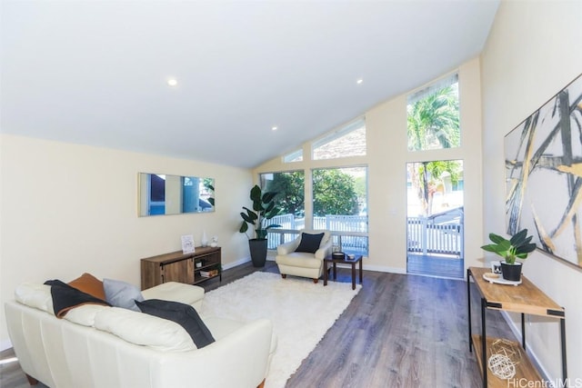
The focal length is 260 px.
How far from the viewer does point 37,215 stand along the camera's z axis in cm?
278

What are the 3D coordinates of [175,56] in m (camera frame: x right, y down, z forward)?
(-1.05, -1.25, 2.36)

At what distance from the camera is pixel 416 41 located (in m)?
3.26

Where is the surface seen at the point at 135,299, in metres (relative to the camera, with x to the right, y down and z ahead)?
(-1.22, 0.83, 2.02)

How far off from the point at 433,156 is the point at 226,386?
4.81 m

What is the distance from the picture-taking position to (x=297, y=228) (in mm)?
6125

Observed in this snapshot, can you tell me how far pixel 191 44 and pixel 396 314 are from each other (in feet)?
12.2

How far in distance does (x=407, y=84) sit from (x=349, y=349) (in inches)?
168

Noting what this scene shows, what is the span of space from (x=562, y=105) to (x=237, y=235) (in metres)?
5.40

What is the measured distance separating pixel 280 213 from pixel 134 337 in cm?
497

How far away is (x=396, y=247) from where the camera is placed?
5.04 metres

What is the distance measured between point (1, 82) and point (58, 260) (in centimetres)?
191

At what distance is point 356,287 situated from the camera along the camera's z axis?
165 inches

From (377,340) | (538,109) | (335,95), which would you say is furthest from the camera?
(335,95)

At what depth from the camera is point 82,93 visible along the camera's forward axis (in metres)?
2.43

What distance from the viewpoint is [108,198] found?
345 cm

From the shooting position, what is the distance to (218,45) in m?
2.40

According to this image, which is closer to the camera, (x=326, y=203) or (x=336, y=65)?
(x=336, y=65)

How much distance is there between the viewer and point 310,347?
2.51m

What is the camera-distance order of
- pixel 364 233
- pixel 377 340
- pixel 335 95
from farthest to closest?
1. pixel 364 233
2. pixel 335 95
3. pixel 377 340

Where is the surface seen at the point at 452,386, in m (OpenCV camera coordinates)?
(1.24, 1.48, 1.97)

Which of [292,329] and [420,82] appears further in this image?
[420,82]

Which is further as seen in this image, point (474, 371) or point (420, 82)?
point (420, 82)
